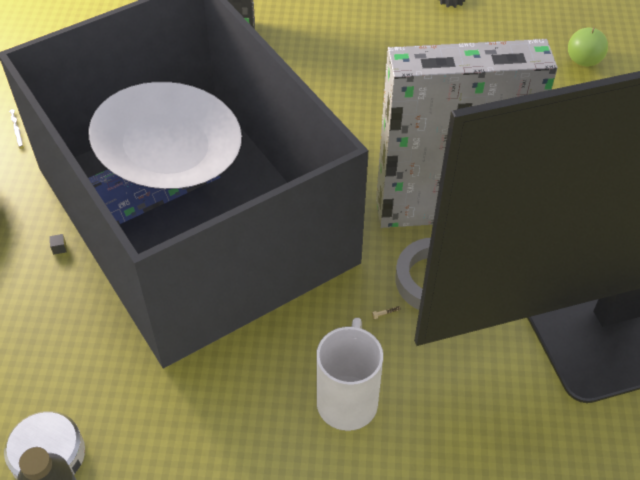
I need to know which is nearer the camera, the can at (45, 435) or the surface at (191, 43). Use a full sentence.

Of the surface at (191, 43) and the can at (45, 435), the one nearer the lens is the can at (45, 435).

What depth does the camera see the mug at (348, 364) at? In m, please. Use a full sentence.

The distance between the lens and the mug at (348, 364) is 1.08 m.

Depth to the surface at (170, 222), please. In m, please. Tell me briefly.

The surface at (170, 222) is at a depth of 1.25 m.

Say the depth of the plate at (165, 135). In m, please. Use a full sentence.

The camera sees the plate at (165, 135) at a depth of 1.19 m.

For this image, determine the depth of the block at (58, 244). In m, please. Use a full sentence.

Looking through the camera, the block at (58, 244) is about 1.21 m away.

